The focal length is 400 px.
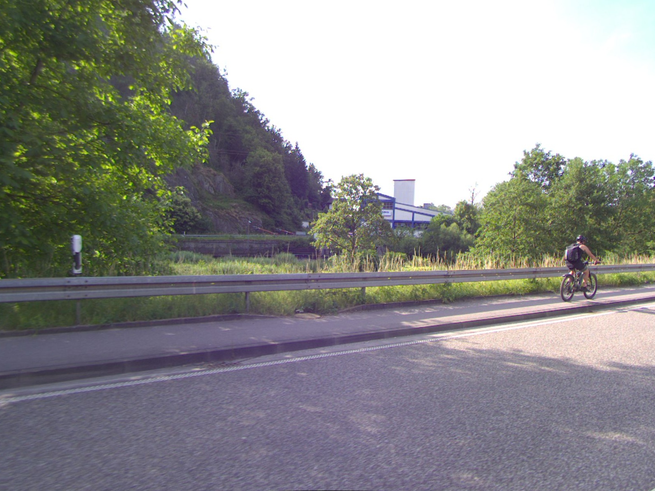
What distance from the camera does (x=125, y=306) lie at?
642 cm

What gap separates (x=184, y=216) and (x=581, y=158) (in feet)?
215

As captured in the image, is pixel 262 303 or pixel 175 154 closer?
pixel 262 303

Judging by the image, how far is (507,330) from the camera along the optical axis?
7.40 m

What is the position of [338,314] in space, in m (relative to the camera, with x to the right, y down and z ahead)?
(0.21, 1.28, 7.74)

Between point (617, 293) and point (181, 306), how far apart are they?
1278cm

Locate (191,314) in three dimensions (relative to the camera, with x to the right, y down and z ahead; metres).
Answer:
(-2.27, 1.10, 6.75)

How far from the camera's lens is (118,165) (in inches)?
334

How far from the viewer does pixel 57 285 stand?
5916 millimetres

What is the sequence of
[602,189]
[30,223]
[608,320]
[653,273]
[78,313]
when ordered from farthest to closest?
1. [602,189]
2. [653,273]
3. [608,320]
4. [30,223]
5. [78,313]

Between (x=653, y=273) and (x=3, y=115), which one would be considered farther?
(x=653, y=273)

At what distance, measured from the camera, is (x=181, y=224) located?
78.9 meters

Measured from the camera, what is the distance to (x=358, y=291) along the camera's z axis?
28.7ft

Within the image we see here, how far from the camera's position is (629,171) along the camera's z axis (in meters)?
41.6

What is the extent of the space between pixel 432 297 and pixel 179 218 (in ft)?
246

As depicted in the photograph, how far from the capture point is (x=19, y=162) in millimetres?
6857

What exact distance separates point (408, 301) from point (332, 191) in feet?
76.1

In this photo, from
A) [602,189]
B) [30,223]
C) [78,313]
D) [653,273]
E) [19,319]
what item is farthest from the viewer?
[602,189]

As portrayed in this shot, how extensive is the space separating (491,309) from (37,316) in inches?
330

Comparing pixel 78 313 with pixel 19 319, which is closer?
pixel 19 319

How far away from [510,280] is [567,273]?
1506 millimetres

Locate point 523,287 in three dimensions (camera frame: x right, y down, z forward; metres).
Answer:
(5.79, 1.20, 11.83)

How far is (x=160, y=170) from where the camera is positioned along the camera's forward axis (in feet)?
31.7
